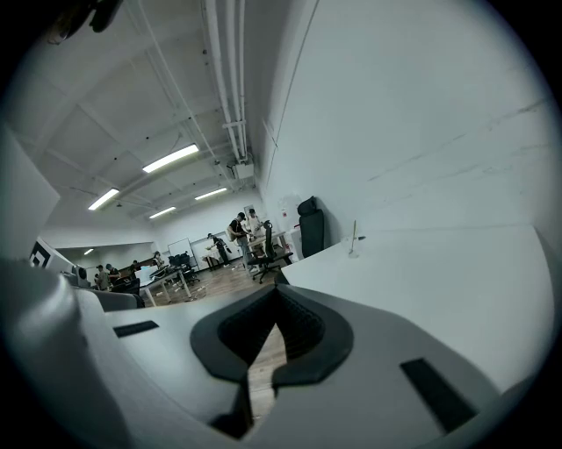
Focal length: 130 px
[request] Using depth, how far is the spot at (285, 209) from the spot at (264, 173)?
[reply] ~2.133 meters
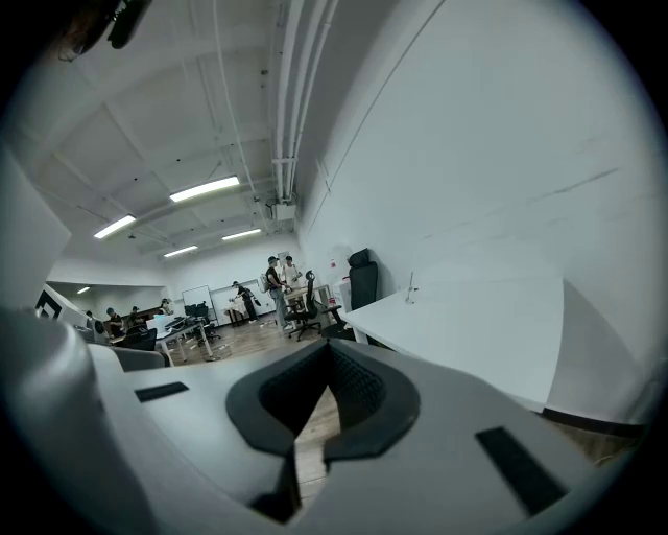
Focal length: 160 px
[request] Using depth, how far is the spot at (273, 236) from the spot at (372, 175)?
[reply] ~4.781 meters
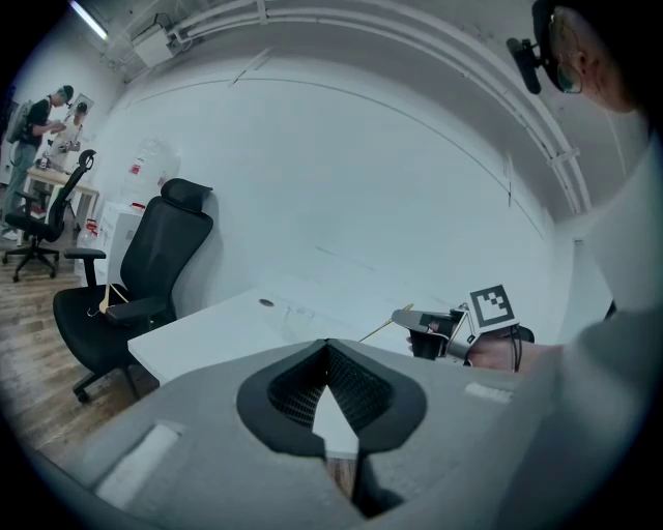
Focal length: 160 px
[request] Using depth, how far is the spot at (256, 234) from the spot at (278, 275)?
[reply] ~0.243 meters
